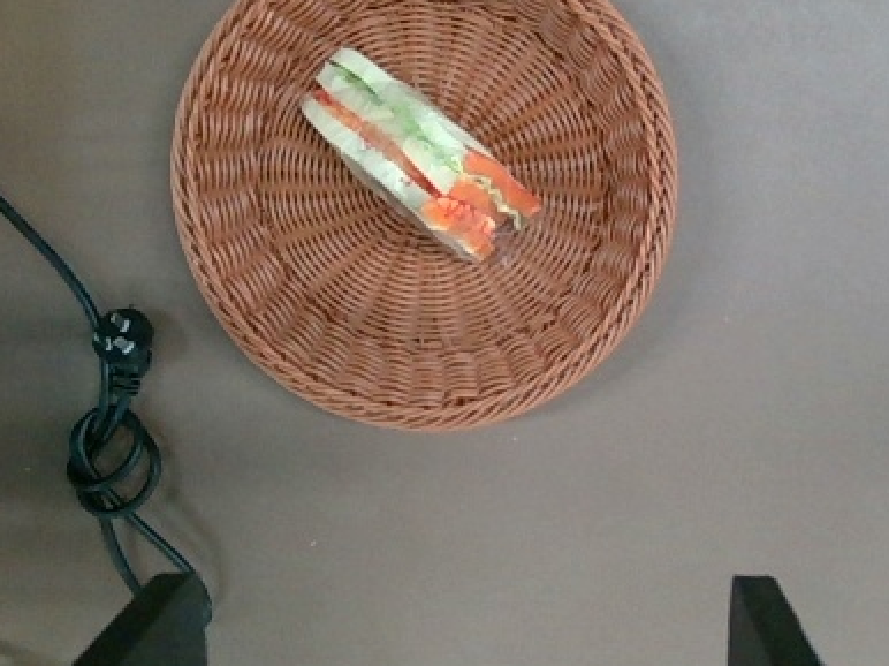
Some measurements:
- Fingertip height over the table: 42.1 cm
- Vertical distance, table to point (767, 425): 0.0 cm
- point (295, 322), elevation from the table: 2.9 cm
